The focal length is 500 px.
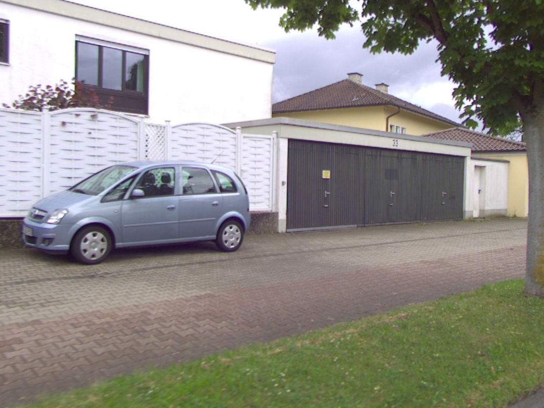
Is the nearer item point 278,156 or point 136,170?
point 136,170

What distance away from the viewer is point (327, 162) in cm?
1384

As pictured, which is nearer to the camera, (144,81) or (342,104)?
(144,81)

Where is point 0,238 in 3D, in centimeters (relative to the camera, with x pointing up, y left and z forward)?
(-56, 456, 835)

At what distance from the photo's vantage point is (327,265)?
27.1 ft

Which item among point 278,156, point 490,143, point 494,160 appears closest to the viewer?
point 278,156

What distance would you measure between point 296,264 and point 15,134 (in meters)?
5.30

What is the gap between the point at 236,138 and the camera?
467 inches

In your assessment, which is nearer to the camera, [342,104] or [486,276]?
[486,276]

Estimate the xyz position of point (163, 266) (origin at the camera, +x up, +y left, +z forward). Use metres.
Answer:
(-0.91, 1.63, 7.56)

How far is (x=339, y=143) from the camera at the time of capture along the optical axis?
1411 cm

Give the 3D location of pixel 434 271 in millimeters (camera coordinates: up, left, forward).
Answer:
(-1022, -2569, 8065)

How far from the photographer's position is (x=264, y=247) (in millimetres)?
9826

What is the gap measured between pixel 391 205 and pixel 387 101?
16.4 metres

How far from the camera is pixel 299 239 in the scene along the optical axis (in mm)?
11179

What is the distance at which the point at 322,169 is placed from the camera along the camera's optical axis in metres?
13.7

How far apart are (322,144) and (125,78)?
711 cm

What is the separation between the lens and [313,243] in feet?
35.1

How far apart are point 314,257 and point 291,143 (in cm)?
465

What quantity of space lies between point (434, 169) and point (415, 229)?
4.08 meters

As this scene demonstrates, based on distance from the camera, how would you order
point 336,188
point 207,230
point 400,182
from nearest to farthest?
point 207,230, point 336,188, point 400,182

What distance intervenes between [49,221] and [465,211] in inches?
618

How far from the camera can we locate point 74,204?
7.48 meters
